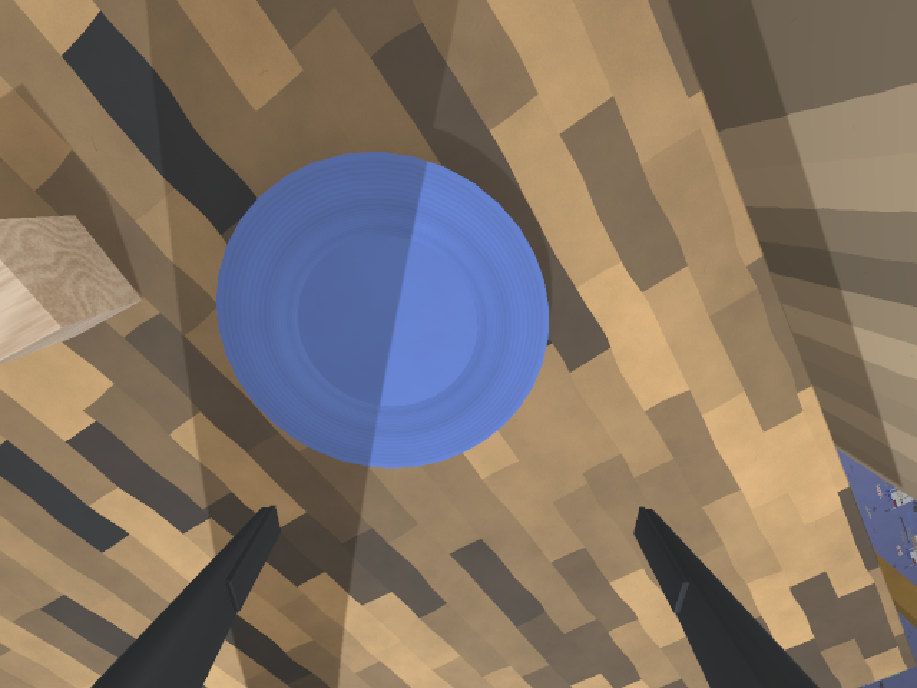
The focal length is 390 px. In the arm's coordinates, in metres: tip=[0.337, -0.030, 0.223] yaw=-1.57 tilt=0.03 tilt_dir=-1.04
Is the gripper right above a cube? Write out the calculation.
Cube: at (53, 284)
Where the gripper would land: (452, 343)
Gap right in the image ≈ -0.201 m
Gap up in the image ≈ 0.047 m
Image right, in the arm's axes = (cos(yaw), sin(yaw)) = (cos(-1.57), sin(-1.57)) = (0.001, -1.000)
Image up, in the arm's axes = (-sin(yaw), cos(yaw)) = (1.000, 0.001)
Move = gap right × image right + gap up × image up = -0.201 × (0.001, -1.000) + 0.047 × (1.000, 0.001) = (0.047, 0.201) m
Target = tip + move = (0.337, -0.030) + (0.047, 0.201) = (0.384, 0.171) m
Distance to move = √(0.047² + 0.201²) = 0.206 m
Lined up (within 0.02 m)? 0.206 ≥ 0.02, so no
